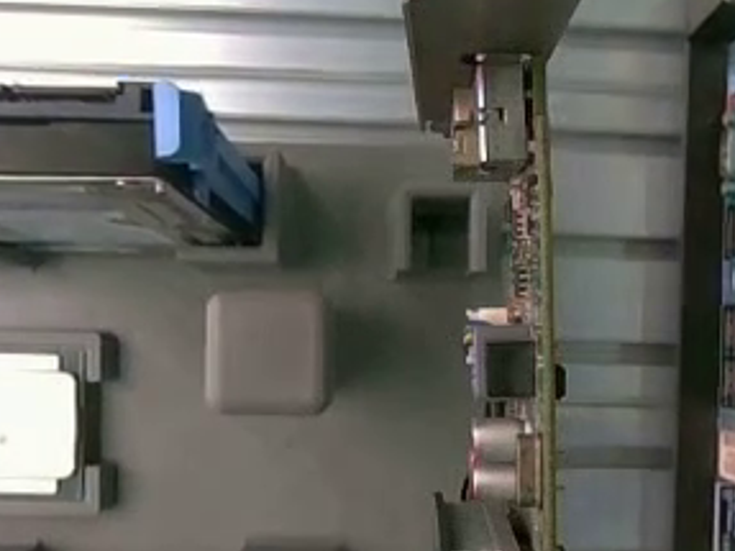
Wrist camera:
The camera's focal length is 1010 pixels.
(1) Taking 25 cm as the threshold, is pixel (x=592, y=357) beyond it from the camera? Write 1 for yes and 0 for no.
Solution: 1
(2) Which of pixel (x=152, y=90) and pixel (x=272, y=39) is the camera farther from?
Solution: pixel (x=272, y=39)
(3) camera to pixel (x=434, y=375) distance pls
Report lengths in centimetres.
Solution: 37.3 cm
(4) What's the spatial distance between pixel (x=434, y=375) and pixel (x=403, y=347)? Report lengths in centimetres.
Solution: 1.5 cm
(5) What's the distance to pixel (x=6, y=108) from the camera position? Report lengths in centimetres.
Solution: 23.2 cm
